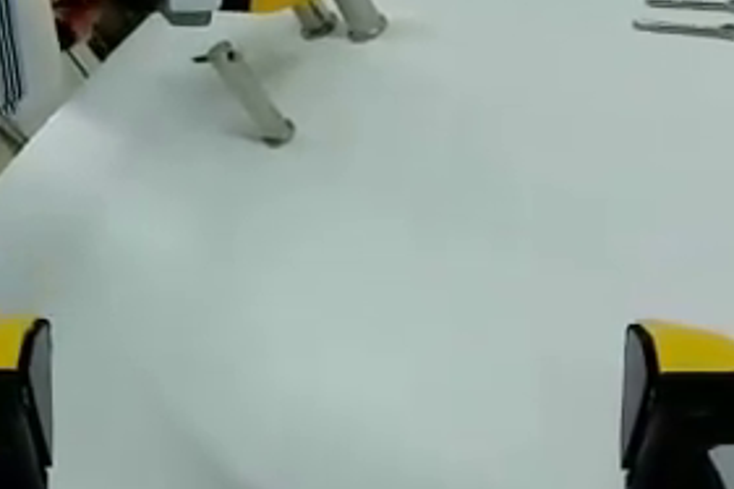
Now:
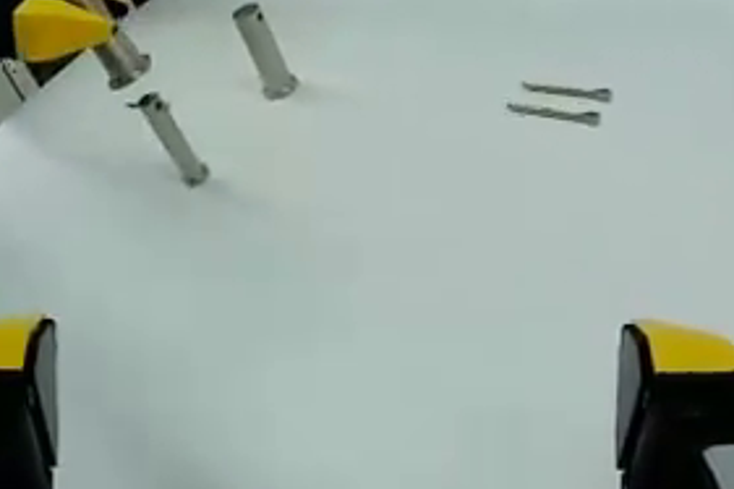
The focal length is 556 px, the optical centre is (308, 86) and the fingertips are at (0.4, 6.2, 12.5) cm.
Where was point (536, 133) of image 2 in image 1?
[664, 53]
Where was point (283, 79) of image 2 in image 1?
[370, 20]
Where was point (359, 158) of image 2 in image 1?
[468, 96]
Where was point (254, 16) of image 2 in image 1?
out of view
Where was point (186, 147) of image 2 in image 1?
[266, 102]
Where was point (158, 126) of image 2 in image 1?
[232, 80]
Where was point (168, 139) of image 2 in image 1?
[245, 95]
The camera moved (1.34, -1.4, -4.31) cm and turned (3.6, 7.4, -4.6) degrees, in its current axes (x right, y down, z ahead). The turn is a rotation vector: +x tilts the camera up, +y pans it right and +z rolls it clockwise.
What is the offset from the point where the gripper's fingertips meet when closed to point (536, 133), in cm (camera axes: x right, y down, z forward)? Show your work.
In image 1: (664, 53)
Lens distortion: too large to triangulate
Depth ≈ 26.8 cm
Right of the camera ≈ 11.7 cm
Down from the camera ≈ 2.5 cm
From the fingertips = (right, down, depth) − fingertips = (11.7, 2.5, 26.8) − (0.4, 6.2, 12.5) = (11.3, -3.7, 14.3) cm
Would the fingertips close on that exact spot? no
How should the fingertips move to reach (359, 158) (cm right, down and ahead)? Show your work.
In image 1: (468, 96)
Lens distortion: too large to triangulate
Depth ≈ 30.4 cm
Right of the camera = (x − centre x) × depth / focal length = (359 − 308) × 30.4 / 556 = 2.8 cm
Down from the camera = (y − centre y) × depth / focal length = (158 − 86) × 30.4 / 556 = 3.9 cm
From the fingertips = (right, down, depth) − fingertips = (2.8, 3.9, 30.4) − (0.4, 6.2, 12.5) = (2.4, -2.3, 17.9) cm
Would the fingertips close on that exact spot? no
